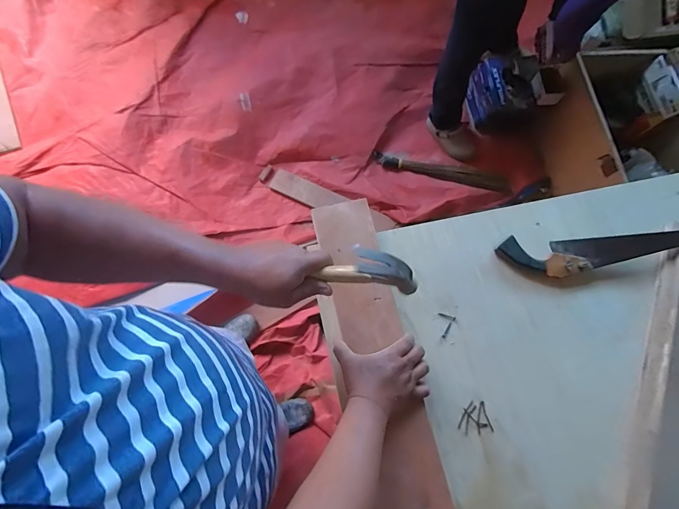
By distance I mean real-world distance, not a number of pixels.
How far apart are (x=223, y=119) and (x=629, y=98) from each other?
1.783 m

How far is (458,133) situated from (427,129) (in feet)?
0.456

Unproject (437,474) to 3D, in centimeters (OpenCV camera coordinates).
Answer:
(14.5, 32.7, 51.3)

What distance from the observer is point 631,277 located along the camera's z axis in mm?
656

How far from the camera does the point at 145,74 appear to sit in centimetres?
144.5

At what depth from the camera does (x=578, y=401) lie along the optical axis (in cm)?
60.9

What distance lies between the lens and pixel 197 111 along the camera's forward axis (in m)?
1.472

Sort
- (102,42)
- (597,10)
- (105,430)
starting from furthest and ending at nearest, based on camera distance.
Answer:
(102,42), (597,10), (105,430)

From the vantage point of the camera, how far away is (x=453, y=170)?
5.123ft

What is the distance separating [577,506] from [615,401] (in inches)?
7.48

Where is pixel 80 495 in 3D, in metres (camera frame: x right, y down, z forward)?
(-0.148, 0.137, 0.197)

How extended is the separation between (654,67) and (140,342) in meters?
2.110

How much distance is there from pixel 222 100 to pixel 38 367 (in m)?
1.509

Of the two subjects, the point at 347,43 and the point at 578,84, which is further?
the point at 347,43

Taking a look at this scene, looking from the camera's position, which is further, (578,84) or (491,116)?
(491,116)

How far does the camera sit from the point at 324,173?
152.6 cm

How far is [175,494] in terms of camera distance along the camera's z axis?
25.4cm

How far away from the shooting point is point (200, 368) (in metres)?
0.341

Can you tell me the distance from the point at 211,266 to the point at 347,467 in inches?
10.99

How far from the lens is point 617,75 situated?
5.110 feet

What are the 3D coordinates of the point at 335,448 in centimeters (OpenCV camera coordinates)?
(-0.5, 23.4, 41.7)

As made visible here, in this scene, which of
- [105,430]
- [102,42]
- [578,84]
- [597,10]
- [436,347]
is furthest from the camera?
[102,42]

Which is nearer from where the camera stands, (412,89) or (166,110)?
(166,110)
